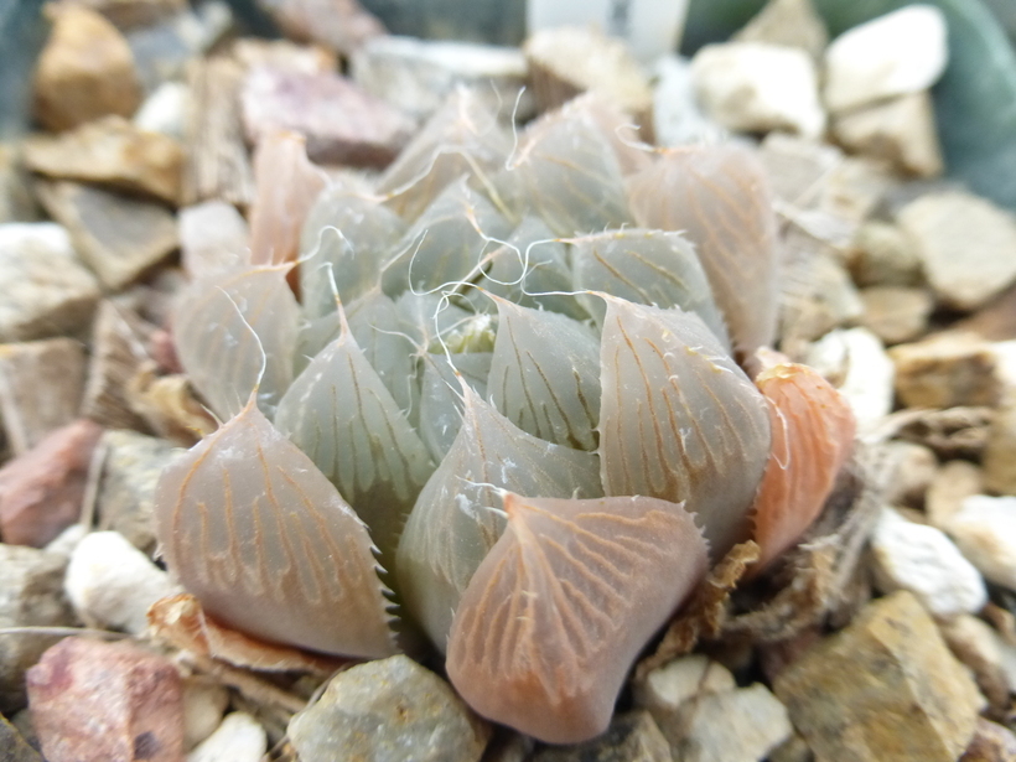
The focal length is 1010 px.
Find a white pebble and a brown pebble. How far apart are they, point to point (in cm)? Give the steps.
White pebble: at (758, 88), depth ≈ 9.6 cm
Brown pebble: at (84, 71), depth ≈ 9.5 cm
Difference in the image plane ≈ 6.4 cm
Depth difference = 9.6 − 9.5 = 0.1 cm
Total distance = √(difference in the image plane² + depth difference²) = √(6.4² + 0.1²) = 6.4 cm
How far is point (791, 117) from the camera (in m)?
0.096
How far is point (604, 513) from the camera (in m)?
0.049
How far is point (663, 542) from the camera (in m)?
0.052
